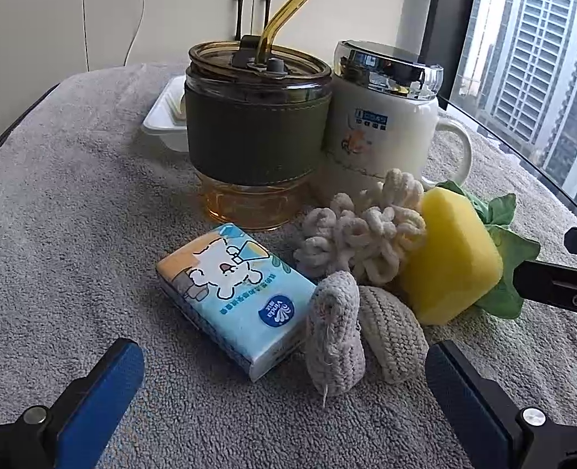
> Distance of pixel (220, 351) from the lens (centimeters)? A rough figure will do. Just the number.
16
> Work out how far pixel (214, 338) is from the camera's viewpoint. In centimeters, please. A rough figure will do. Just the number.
15
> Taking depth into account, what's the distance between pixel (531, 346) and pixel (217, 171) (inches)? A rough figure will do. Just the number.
9
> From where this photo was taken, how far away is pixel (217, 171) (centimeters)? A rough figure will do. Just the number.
19
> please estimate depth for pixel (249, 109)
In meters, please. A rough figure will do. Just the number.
0.16
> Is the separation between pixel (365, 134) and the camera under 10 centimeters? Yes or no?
no
